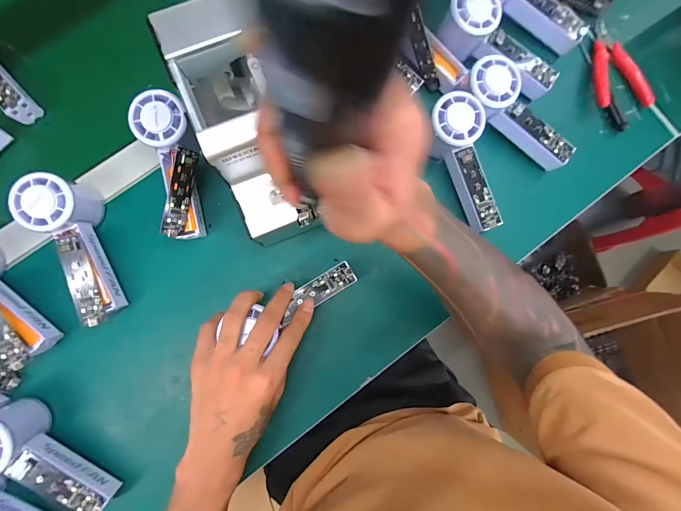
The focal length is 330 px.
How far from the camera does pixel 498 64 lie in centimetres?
34.9

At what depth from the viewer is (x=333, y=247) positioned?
1.252ft

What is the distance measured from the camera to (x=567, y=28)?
39.8cm

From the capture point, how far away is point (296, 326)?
0.32 meters

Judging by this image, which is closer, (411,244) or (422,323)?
(411,244)

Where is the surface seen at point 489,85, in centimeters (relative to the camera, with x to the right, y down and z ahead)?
(15.9, -18.1, 34.8)

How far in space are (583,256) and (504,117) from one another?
74.3 cm

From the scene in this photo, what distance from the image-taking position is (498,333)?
11.21 inches

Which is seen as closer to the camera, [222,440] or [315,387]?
[222,440]

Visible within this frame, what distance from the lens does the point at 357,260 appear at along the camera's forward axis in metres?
0.39

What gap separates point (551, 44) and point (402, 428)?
51.8 centimetres

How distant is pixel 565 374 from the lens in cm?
24.5

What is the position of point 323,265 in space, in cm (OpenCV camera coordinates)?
(-2.0, 1.2, 38.3)

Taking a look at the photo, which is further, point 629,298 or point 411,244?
point 629,298

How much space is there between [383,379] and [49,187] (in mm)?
458

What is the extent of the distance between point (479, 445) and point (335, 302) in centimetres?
20.0

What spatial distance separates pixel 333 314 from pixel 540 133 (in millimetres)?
316

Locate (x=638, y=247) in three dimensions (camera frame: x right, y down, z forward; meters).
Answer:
(1.130, -0.029, 1.239)

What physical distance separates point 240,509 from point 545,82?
0.88 meters

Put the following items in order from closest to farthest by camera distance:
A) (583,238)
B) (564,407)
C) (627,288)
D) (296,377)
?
(564,407), (296,377), (583,238), (627,288)

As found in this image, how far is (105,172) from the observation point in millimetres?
383

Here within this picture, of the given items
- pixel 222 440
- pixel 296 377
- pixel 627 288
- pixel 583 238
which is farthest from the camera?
pixel 627 288

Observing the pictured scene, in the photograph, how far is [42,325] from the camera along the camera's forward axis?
1.131ft
